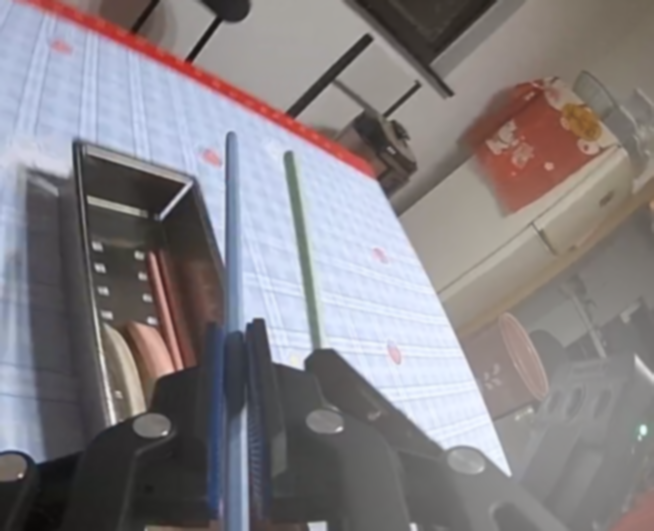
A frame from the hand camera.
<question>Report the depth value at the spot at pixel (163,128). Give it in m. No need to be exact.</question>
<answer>0.4</answer>
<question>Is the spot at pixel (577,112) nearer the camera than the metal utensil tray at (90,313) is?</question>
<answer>Nope.</answer>
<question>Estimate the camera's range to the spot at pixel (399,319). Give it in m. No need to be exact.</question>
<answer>0.5</answer>
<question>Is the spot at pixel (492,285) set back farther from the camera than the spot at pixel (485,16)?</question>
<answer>Yep.</answer>
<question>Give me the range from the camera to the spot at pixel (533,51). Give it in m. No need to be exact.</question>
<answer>1.7</answer>
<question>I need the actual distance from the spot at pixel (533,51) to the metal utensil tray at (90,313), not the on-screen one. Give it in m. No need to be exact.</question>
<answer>2.1</answer>
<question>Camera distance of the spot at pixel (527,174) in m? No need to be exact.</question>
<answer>1.7</answer>
